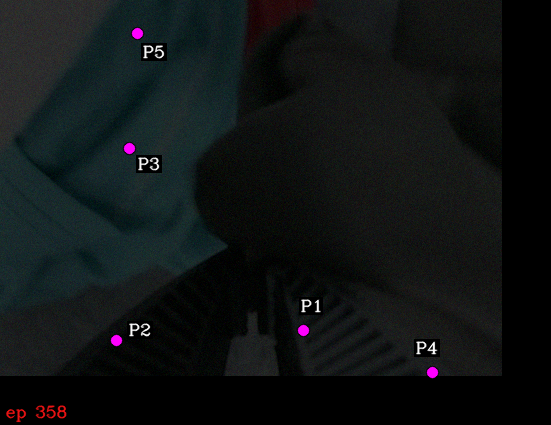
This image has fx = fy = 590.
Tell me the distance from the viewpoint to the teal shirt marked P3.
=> 20.3 cm
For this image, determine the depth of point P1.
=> 10.0 cm
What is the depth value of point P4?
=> 8.8 cm
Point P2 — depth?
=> 9.8 cm
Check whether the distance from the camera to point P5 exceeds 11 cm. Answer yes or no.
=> yes
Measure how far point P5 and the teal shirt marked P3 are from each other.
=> 3.9 cm
